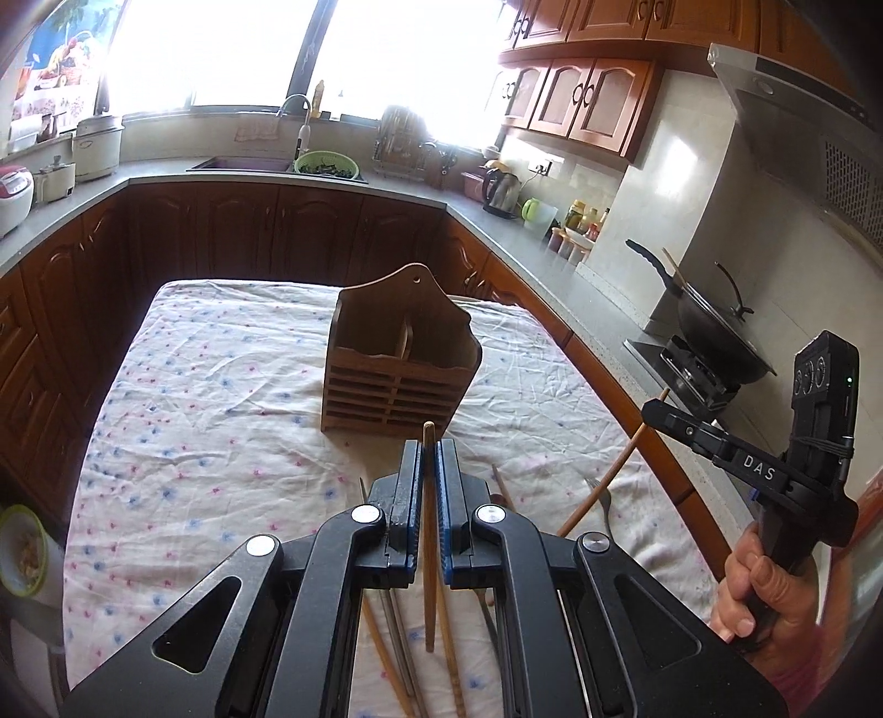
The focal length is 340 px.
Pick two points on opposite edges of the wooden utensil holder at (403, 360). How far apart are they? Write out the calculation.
Real span ≈ 19.2 cm
Edge pixels: (397, 436), (411, 264)
Span in the image = √((411 - 397)² + (436 - 264)²) = 173 px
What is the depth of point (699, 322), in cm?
58.2
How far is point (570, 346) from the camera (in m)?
0.762
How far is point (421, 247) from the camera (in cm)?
150.2
